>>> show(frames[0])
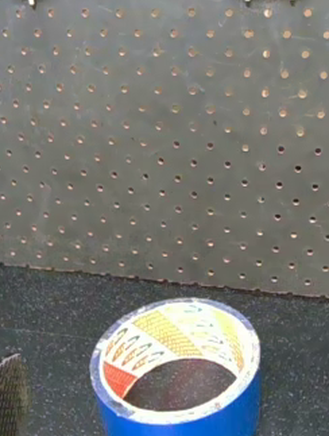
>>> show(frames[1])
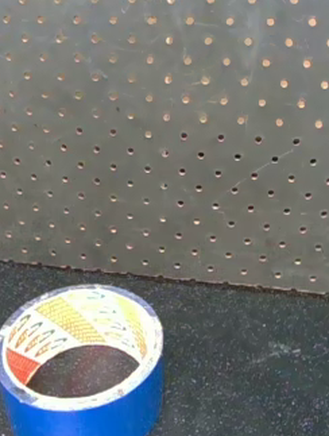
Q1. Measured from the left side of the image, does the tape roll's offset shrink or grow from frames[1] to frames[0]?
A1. grow

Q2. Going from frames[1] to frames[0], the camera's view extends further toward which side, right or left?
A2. left

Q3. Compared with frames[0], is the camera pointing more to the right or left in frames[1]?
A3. right

